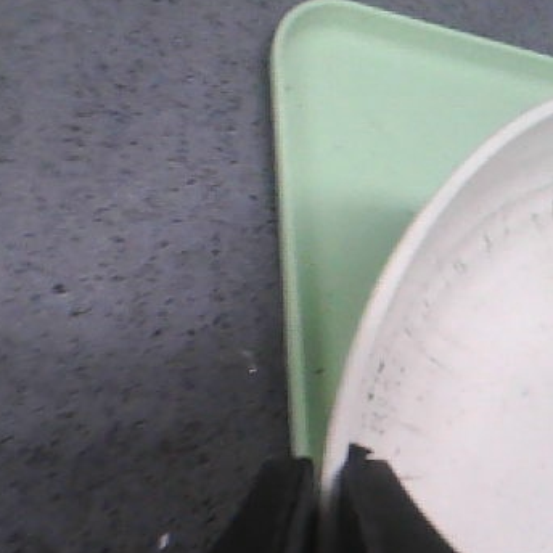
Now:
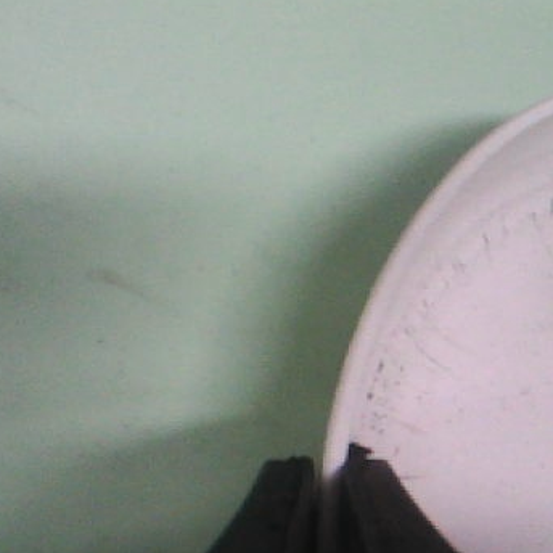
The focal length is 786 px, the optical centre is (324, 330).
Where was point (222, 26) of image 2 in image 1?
[458, 105]
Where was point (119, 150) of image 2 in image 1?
[410, 155]
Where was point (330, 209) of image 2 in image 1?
hidden
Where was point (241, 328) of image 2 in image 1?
hidden
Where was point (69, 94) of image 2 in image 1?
[389, 126]
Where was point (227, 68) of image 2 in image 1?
[460, 126]
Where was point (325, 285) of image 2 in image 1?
hidden
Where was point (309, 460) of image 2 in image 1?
on the gripper
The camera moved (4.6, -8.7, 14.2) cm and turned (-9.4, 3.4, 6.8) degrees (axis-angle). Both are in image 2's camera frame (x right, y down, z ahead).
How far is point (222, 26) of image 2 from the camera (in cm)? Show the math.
Same point in image 1: (458, 105)
Lens distortion: small
With the camera's turn undone = (458, 105) rotated by (9.4, -3.4, -6.8) degrees = (381, -53)
Parallax in x = 381 − 222 = 159 px
Pixels from centre = 381 − 324 = 57 px
Depth = (focal length × move right − pixels from centre × move ahead) / parallax = (786 × 4.6 − 57 × 14.2) / 159 = (3615.6 − 809.4) / 159 = 2806.2 / 159 = 17.6 cm
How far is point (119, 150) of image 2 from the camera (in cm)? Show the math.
Same point in image 1: (410, 155)
Lens distortion: small
With the camera's turn undone = (410, 155) rotated by (9.4, -3.4, -6.8) degrees = (336, 8)
Parallax in x = 336 − 119 = 217 px
Pixels from centre = 336 − 324 = 12 px
Depth = (focal length × move right − pixels from centre × move ahead) / parallax = (786 × 4.6 − 12 × 14.2) / 217 = (3615.6 − 170.4) / 217 = 3445.2 / 217 = 15.9 cm
